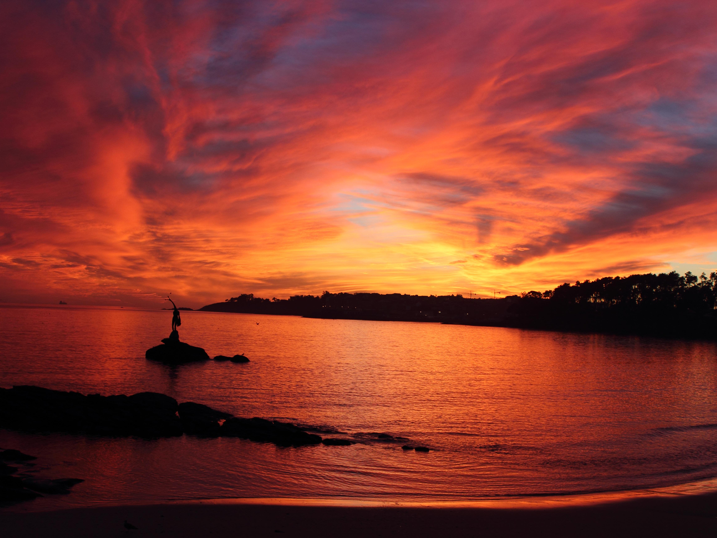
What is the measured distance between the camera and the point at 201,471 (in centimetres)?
1625

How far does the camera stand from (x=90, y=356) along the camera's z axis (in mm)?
58303

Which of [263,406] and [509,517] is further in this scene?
[263,406]

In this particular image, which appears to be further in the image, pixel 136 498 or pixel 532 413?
pixel 532 413

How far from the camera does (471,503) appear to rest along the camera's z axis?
13807 mm

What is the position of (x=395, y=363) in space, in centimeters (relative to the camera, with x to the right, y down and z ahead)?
(528, 1358, 6588)

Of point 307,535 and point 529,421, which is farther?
point 529,421

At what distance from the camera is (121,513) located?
11.7 metres

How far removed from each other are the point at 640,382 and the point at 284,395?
121ft

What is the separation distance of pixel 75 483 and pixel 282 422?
12.5 metres

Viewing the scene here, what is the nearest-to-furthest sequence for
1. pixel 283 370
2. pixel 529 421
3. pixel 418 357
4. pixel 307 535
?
pixel 307 535 → pixel 529 421 → pixel 283 370 → pixel 418 357

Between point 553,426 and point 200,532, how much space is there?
71.9ft

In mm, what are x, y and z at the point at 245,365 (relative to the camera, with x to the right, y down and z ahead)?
(-13629, 11728, 55492)

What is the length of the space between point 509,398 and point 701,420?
12.4 metres

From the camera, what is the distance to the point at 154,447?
1929 centimetres

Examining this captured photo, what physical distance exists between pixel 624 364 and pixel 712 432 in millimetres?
46000

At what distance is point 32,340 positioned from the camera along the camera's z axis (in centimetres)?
7652

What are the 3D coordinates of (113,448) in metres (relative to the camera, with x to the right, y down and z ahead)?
(-9.93, 7.33, 18.77)

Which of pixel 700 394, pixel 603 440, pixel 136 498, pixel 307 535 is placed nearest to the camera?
pixel 307 535

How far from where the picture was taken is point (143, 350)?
6967cm

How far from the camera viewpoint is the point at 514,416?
96.1 ft

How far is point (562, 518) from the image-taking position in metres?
12.4

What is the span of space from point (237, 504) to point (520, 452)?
44.1ft
